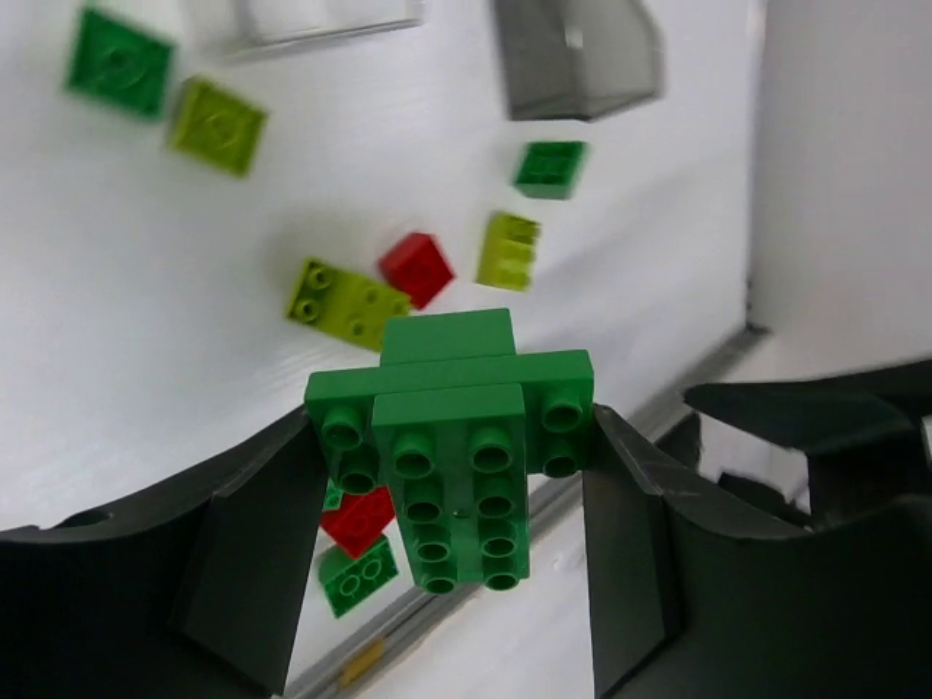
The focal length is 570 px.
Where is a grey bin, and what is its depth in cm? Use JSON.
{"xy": [580, 83], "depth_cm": 34.3}
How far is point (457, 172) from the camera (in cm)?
35.6
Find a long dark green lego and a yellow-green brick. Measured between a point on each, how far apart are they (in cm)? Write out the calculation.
Long dark green lego: at (452, 443), depth: about 12.2 cm
Yellow-green brick: at (506, 262), depth: about 37.5 cm
Offset in the image plane: about 8.4 cm
Depth offset = 37.5 - 12.2 = 25.3 cm
Distance = sqrt(offset in the image plane^2 + depth offset^2) = sqrt(8.4^2 + 25.3^2) = 26.7 cm
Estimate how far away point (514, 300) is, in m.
0.415
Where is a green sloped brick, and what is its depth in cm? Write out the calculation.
Pixel: (474, 334)
Edge pixels: (384, 342), (512, 331)
Span in pixels = sqrt((512 - 384)^2 + (342 - 331)^2) = 128 px
Physical span: about 3.2 cm
Depth = focal length * physical span / span in pixels = 570 * 3.2 / 128 = 14.2 cm
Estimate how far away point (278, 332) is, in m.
0.300
